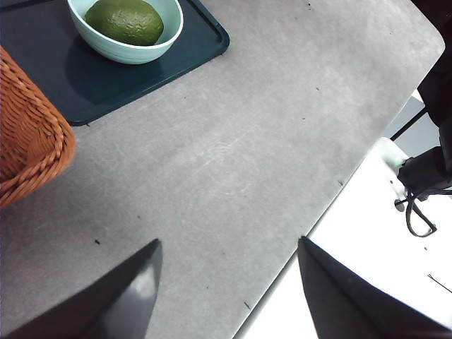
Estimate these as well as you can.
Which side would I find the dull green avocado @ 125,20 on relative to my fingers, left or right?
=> Left.
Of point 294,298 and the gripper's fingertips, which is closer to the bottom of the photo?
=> Point 294,298.
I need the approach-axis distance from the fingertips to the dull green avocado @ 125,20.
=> Approximately 27.3 centimeters.
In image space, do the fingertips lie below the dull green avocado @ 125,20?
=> Yes.
